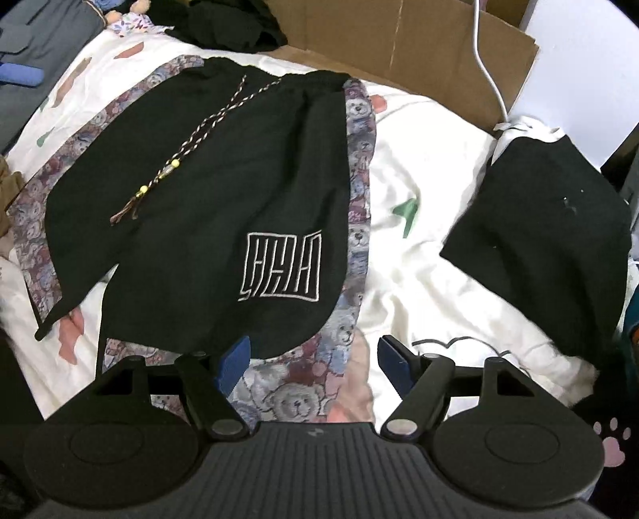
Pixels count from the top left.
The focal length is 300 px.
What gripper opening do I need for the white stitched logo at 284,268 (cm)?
My estimate is 7.7 cm.

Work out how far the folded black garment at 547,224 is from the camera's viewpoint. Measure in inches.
I'd estimate 10.2 in.

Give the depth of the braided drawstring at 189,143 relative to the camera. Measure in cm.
35.5 cm.

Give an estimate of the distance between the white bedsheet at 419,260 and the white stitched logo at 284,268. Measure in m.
Around 0.144 m, point to point.

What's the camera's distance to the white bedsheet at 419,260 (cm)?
Somewhere near 30.6 cm.

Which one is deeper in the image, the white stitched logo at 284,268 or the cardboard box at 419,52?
I think the cardboard box.

